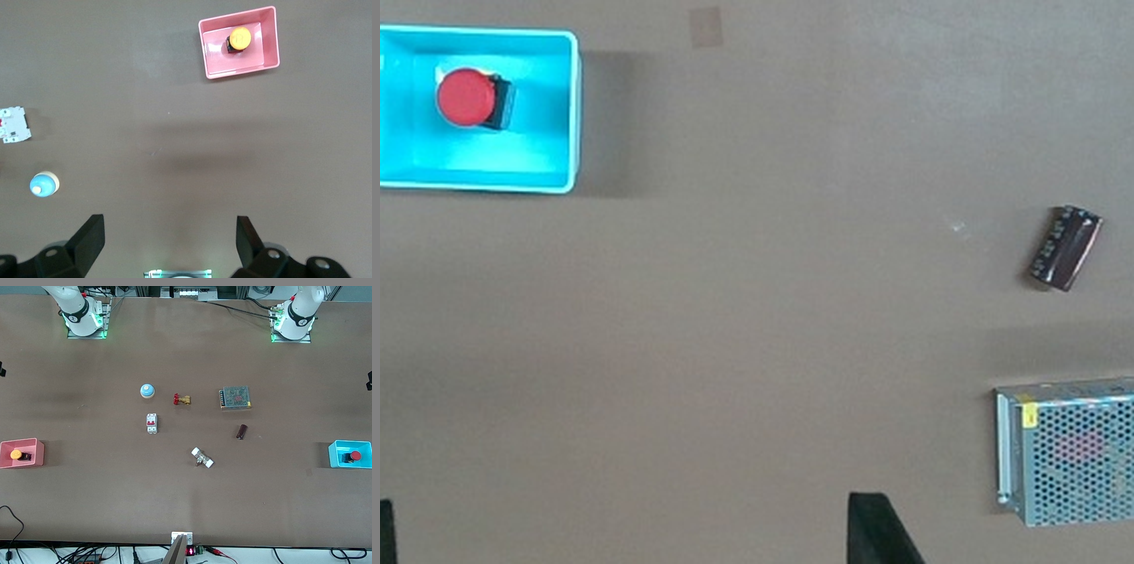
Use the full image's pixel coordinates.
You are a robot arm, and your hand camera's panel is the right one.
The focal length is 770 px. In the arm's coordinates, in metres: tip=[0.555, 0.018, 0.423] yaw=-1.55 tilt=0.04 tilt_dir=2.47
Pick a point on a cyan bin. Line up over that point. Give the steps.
Cyan bin: at (472, 182)
Spot straight below the gripper: (677, 237)
Offset right in the image: about -0.140 m
Offset up in the image: about 0.050 m
Image right, in the arm's axes = (cos(yaw), sin(yaw)) = (cos(-1.55), sin(-1.55)) = (0.021, -1.000)
Image up, in the arm's axes = (-sin(yaw), cos(yaw)) = (1.000, 0.021)
Move = offset right * image right + offset up * image up = -0.140 * (0.021, -1.000) + 0.050 * (1.000, 0.021) = (0.047, 0.141) m
New position = tip + move = (0.555, 0.018) + (0.047, 0.141) = (0.602, 0.159) m
Length of the move = sqrt(0.047^2 + 0.141^2) = 0.149 m
Lined up to begin with (within 0.02 m)? 0.149 >= 0.02, so no
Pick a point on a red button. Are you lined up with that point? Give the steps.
Red button: at (467, 98)
Spot straight below the gripper: (677, 237)
Offset right in the image: about -0.135 m
Offset up in the image: about 0.107 m
Image right, in the arm's axes = (cos(yaw), sin(yaw)) = (cos(-1.55), sin(-1.55)) = (0.021, -1.000)
Image up, in the arm's axes = (-sin(yaw), cos(yaw)) = (1.000, 0.021)
Move = offset right * image right + offset up * image up = -0.135 * (0.021, -1.000) + 0.107 * (1.000, 0.021) = (0.104, 0.137) m
New position = tip + move = (0.555, 0.018) + (0.104, 0.137) = (0.659, 0.155) m
Length of the move = sqrt(0.104^2 + 0.137^2) = 0.172 m
Lined up (within 0.02 m)? 0.172 >= 0.02, so no
